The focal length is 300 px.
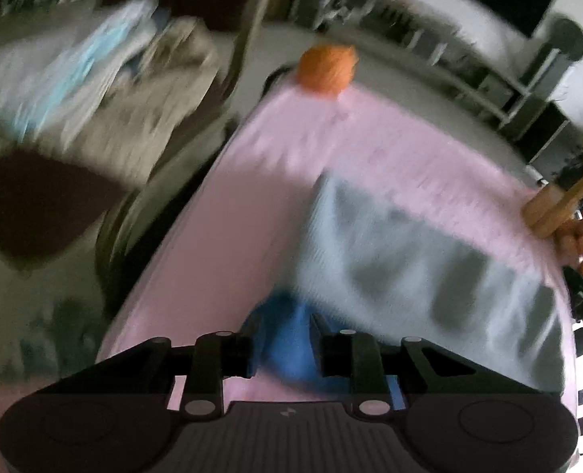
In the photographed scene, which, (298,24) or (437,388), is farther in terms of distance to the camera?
(298,24)

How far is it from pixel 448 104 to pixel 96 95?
2059mm

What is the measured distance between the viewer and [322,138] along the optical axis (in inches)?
14.98

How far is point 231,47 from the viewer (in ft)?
1.26

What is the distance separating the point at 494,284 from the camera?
28.2 centimetres

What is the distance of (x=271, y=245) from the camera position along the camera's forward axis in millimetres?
273

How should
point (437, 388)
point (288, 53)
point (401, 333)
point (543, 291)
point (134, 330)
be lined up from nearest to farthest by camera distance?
point (437, 388) → point (134, 330) → point (401, 333) → point (543, 291) → point (288, 53)

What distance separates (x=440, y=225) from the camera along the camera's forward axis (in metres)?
0.35

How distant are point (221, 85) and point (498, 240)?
1.544ft

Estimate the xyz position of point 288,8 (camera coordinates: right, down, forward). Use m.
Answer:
(-0.021, -1.695, 1.734)

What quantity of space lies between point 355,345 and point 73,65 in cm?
31.1

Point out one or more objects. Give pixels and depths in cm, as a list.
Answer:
- orange ball (327, 70): 43.1 cm
- garment (426, 264): 28.0 cm
- pink sheet (213, 224): 26.9 cm

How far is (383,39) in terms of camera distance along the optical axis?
182.5 cm

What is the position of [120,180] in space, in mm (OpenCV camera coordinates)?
(-151, -51, 230)

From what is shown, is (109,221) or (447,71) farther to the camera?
(447,71)

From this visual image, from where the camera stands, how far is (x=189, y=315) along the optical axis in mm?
218

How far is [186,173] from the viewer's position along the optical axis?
297 mm

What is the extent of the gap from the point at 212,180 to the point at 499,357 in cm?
37.1
